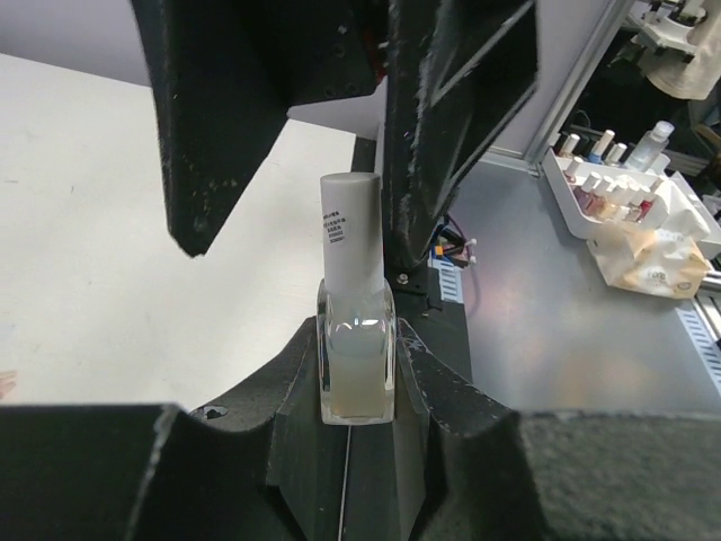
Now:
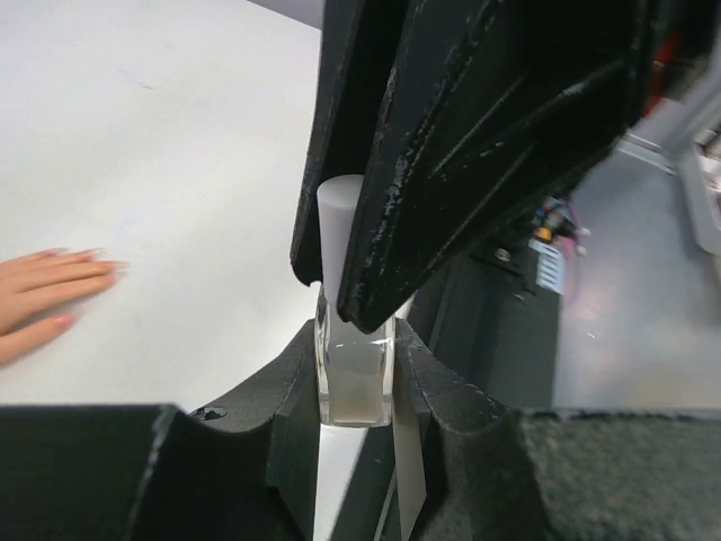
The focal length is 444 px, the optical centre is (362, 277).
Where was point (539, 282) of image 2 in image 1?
[443, 297]
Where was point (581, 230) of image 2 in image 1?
[469, 241]
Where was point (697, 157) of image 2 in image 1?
[554, 157]
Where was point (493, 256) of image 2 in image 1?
[397, 282]
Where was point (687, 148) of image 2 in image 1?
[545, 151]
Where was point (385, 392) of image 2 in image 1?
moved
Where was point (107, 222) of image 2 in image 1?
out of view
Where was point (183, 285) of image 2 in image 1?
[84, 381]
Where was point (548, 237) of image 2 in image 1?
[442, 253]
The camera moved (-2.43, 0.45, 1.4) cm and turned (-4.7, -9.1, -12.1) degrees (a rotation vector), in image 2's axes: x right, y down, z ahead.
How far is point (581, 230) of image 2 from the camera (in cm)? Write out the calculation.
Match in image 1: (469, 241)
Lens distortion: small
Corrected for the turn = (469, 241) rotated by (4.7, 9.1, 12.1) degrees = (558, 234)
Parallax in x = 558 - 581 = -23 px
Pixels from centre = 558 - 362 = 196 px
Depth = (focal length * move right - pixels from centre * move ahead) / parallax = (444 * (-2.43) - 196 * 1.4) / (-23) = (-1078.92 - 274.4) / (-23) = -1353.32 / (-23) = 58.8 cm
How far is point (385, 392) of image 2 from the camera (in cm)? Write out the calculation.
Match in image 1: it moved, so can't triangulate
Depth: about 12.1 cm
